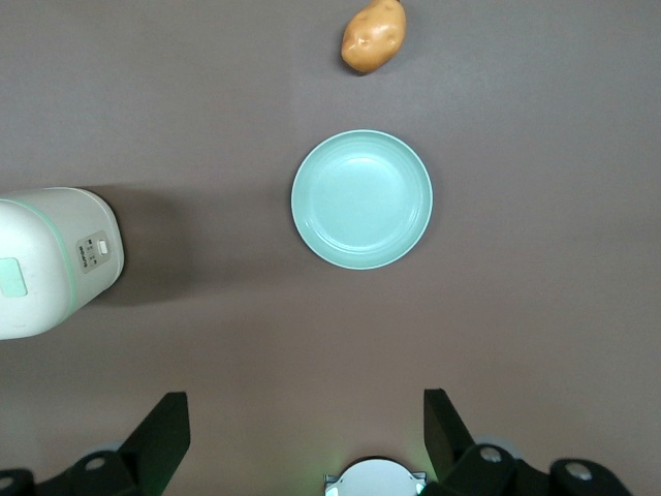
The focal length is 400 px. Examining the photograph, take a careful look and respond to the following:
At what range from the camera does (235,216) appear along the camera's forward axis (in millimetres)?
594

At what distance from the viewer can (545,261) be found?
0.61 meters

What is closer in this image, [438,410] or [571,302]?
[438,410]

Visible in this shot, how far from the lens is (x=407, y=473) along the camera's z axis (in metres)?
0.70

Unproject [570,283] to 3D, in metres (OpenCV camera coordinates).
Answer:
(0.368, 0.055, 0.618)

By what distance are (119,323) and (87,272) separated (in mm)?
176

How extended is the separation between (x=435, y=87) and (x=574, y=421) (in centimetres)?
61.0

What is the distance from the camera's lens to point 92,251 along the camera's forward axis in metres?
0.51

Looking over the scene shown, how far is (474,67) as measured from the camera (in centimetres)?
53.4

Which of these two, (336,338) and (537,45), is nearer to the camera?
(537,45)

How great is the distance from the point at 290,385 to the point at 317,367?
58 mm

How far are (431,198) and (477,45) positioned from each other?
0.21m

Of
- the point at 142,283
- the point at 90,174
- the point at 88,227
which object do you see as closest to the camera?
the point at 88,227

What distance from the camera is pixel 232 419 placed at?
2.272 ft

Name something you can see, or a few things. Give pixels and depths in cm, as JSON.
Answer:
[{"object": "pale green plate", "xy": [360, 198], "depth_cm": 57.5}, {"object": "cooker", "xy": [52, 259], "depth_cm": 44.0}, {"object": "potato", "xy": [373, 36], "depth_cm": 48.0}]

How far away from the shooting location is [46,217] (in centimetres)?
44.7

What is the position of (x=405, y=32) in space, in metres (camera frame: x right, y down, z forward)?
(0.088, -0.271, 0.495)

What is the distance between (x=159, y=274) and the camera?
620 millimetres
